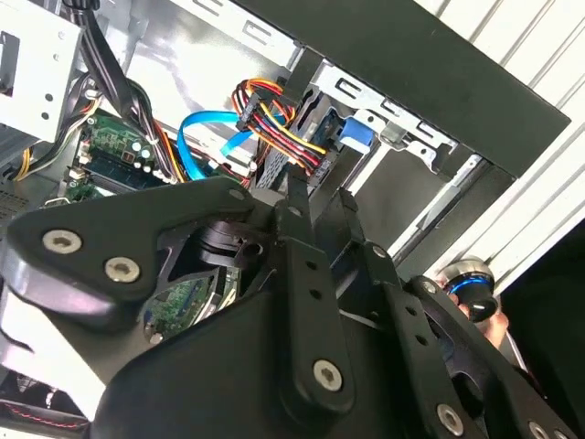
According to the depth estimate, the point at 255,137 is 0.341 m from the camera.
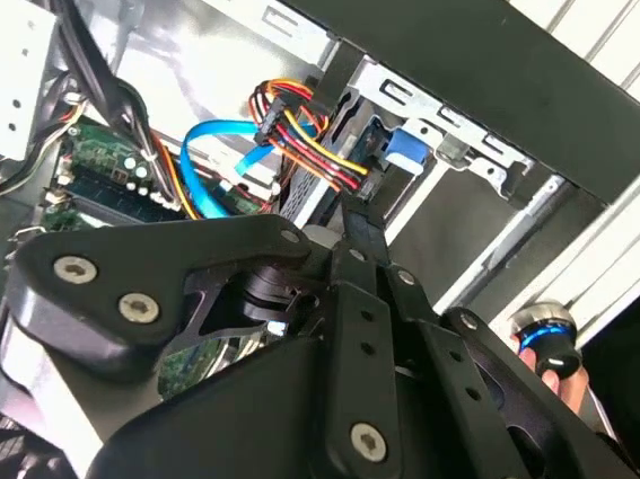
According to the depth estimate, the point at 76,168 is 0.335 m from the camera.
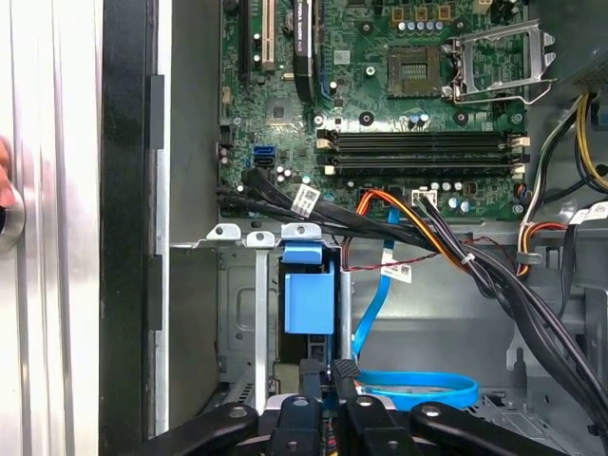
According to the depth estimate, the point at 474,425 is 0.102 m from the camera.
